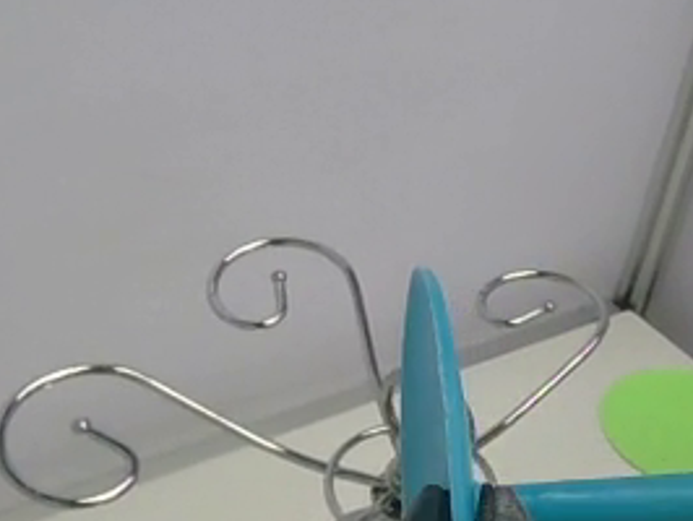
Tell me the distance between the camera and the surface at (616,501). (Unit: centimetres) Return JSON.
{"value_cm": 16.1}

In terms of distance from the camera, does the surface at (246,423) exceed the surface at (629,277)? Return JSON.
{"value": false}

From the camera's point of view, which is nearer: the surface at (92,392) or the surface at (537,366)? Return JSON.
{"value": "surface at (92,392)"}

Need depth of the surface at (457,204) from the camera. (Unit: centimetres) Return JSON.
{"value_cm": 82.5}

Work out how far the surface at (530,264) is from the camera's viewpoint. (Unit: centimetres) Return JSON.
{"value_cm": 92.0}

